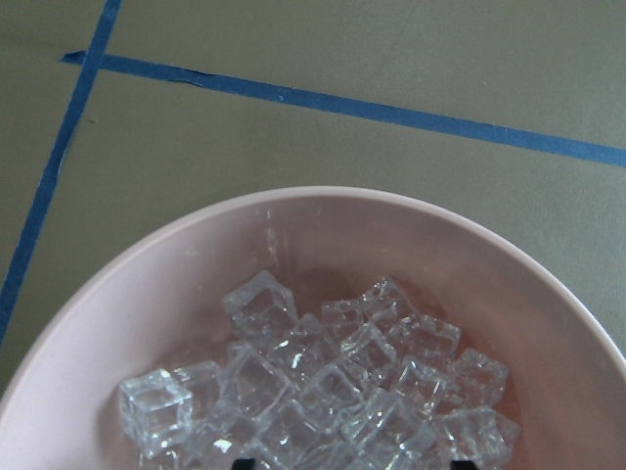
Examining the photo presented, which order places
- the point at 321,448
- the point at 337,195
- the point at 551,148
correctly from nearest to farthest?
1. the point at 337,195
2. the point at 321,448
3. the point at 551,148

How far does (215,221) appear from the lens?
0.147m

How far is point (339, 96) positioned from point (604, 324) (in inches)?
7.32

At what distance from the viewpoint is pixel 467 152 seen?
25.2 centimetres

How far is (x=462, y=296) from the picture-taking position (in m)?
0.176

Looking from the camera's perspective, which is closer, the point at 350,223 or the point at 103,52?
the point at 350,223

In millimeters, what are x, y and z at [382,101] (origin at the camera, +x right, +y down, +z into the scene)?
(39, -75, 258)

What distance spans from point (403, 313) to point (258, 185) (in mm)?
106

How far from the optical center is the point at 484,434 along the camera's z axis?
17.7cm

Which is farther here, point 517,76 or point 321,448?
point 517,76

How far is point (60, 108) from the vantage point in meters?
0.259

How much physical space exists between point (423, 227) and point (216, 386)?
0.106 m

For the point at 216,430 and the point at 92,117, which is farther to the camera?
the point at 92,117

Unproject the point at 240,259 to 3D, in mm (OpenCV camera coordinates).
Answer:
(-29, 10, 177)

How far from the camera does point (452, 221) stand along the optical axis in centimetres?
14.3

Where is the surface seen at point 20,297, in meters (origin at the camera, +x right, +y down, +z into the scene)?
(-0.154, 0.033, 0.236)

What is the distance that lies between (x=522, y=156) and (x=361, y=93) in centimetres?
9.7

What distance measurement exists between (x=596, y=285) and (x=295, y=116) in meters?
0.185

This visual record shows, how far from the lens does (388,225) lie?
15.7 cm

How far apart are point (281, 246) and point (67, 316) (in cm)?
7.6

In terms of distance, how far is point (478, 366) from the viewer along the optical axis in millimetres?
184

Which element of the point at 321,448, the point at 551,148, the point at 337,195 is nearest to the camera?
the point at 337,195

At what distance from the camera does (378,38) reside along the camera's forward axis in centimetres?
26.6
